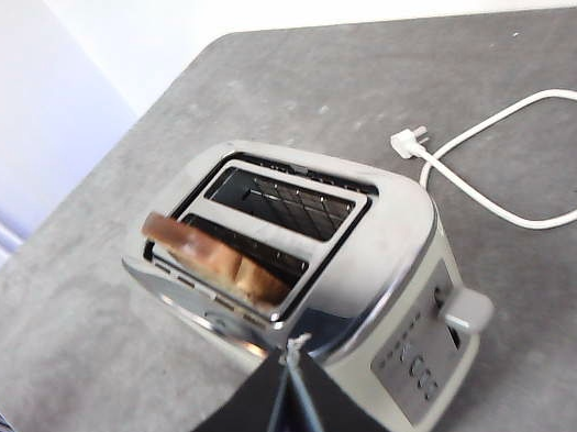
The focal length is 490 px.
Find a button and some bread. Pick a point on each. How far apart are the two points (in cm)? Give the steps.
Button: at (465, 311), depth ≈ 29.5 cm
Bread: at (222, 258), depth ≈ 29.5 cm
Gap across the image ≈ 14.8 cm
Depth gap = 29.5 − 29.5 = 0.0 cm
Distance = √(gap across the image² + depth gap²) = √(14.8² + 0.0²) = 14.8 cm
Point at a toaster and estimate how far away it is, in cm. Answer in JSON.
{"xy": [375, 265], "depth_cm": 28.4}
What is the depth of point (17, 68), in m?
1.335
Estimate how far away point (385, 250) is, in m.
0.287
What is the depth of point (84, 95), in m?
1.464
